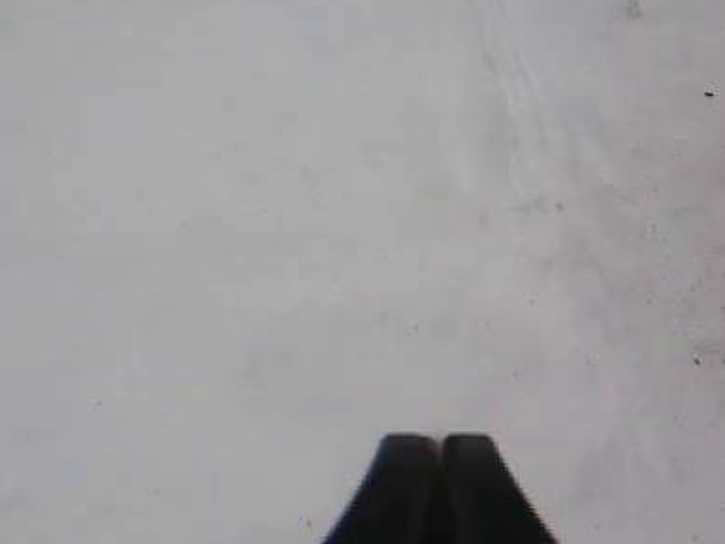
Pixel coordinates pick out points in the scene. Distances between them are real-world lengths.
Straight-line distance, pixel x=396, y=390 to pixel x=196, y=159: 10.9 cm.
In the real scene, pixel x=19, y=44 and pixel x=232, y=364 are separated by 16.8 cm, point to point.
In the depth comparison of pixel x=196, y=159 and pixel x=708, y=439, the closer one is pixel x=708, y=439.
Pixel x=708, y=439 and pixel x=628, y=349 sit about 3.2 cm from each other.
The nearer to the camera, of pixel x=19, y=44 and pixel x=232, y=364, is pixel x=232, y=364.
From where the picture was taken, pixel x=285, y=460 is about 23.2 cm away.
